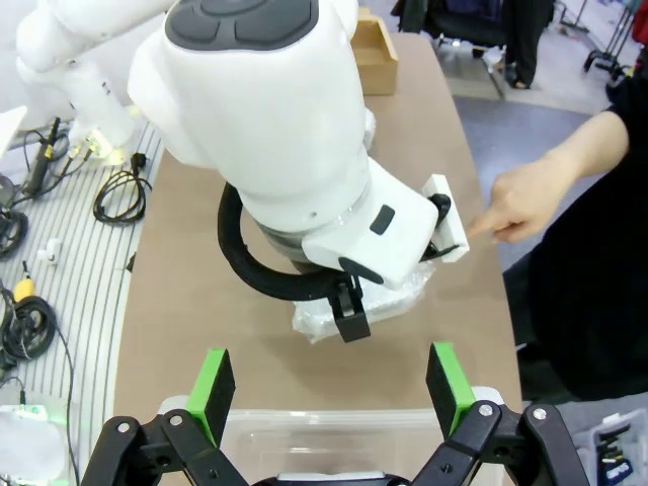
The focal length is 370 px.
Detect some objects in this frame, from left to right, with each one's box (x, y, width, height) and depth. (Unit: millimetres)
1. coiled black cable: [0, 292, 58, 71]; 616 mm
2. coiled black cable: [0, 210, 28, 48]; 752 mm
3. coiled black cable: [93, 154, 59, 70]; 775 mm
4. clear plastic container: [222, 410, 282, 76]; 442 mm
5. clear plastic bag: [293, 261, 141, 82]; 440 mm
6. wooden box: [351, 9, 47, 86]; 788 mm

